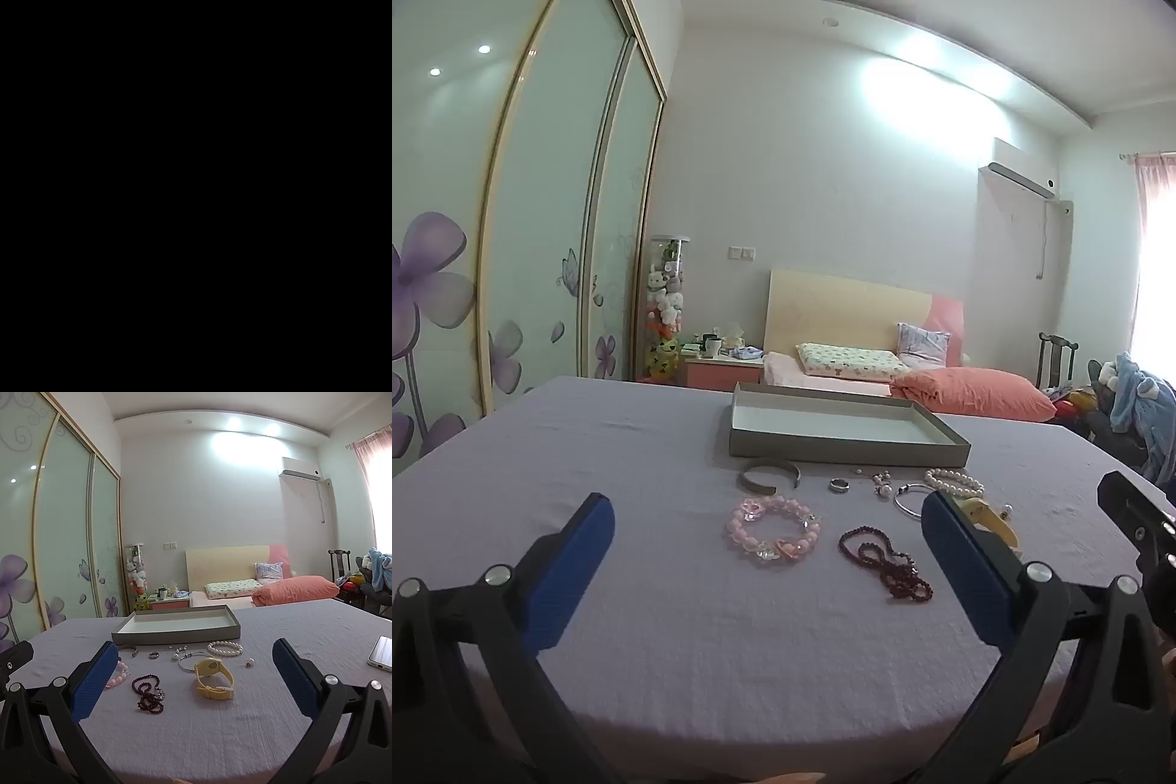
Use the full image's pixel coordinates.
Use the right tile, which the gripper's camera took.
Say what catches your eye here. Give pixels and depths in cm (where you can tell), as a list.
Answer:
- lilac-covered tabletop (652, 634): 18.2 cm
- dark bead necklace (886, 561)
- pink bead bracelet (774, 534)

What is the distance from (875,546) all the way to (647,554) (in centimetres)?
18.9

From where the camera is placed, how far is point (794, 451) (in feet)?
1.436

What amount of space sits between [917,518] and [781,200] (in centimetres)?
238.7

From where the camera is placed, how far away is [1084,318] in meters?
2.317

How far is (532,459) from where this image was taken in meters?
0.341

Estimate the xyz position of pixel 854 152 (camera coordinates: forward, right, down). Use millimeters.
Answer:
(2209, 519, -1698)

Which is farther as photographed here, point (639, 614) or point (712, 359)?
point (712, 359)

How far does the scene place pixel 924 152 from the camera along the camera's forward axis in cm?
224.0

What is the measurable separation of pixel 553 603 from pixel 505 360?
1190mm

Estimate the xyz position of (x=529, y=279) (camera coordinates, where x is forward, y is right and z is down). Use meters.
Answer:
(0.998, -0.859, -0.383)

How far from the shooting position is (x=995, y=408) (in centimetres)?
139.8

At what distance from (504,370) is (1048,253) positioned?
3.870 metres

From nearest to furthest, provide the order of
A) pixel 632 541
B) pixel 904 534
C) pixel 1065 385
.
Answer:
pixel 632 541 < pixel 904 534 < pixel 1065 385

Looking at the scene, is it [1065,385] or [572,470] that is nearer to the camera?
[572,470]

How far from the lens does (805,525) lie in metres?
0.315

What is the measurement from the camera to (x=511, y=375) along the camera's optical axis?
0.961 m

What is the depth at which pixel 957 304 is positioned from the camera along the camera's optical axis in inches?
100.02
